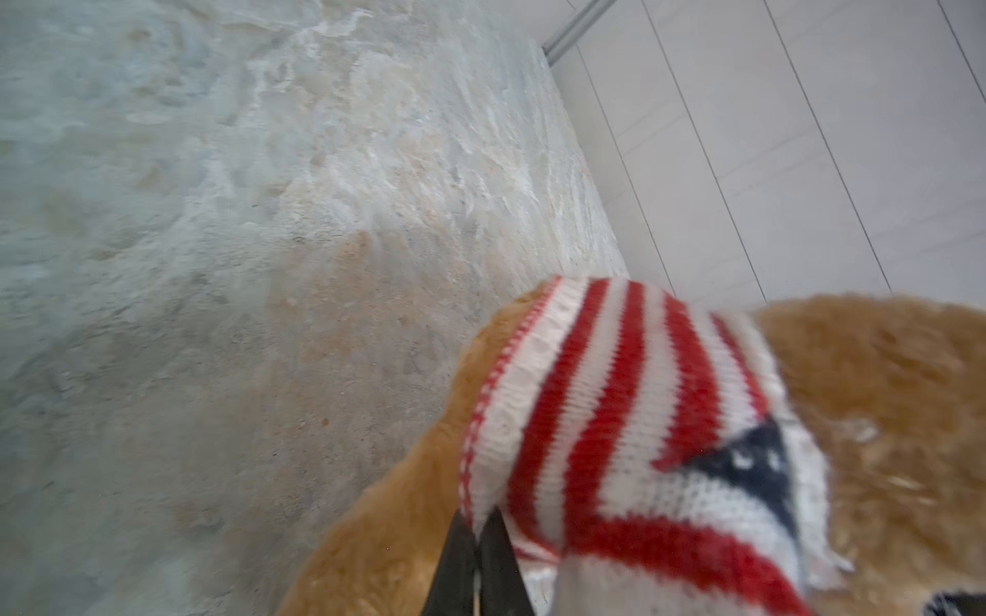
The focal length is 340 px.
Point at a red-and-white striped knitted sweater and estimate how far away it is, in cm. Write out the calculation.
Position in the image: (642, 454)
Edges: (464, 445), (817, 448)
Apparent span = sqrt((817 - 464)**2 + (448 - 445)**2) = 353 px
True span ~ 7.8 cm
Distance from the camera = focal length * true span / apparent span = 340 * 7.8 / 353 = 7.5 cm
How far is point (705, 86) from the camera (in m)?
0.59
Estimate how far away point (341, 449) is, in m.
0.20
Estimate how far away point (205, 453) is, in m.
0.16
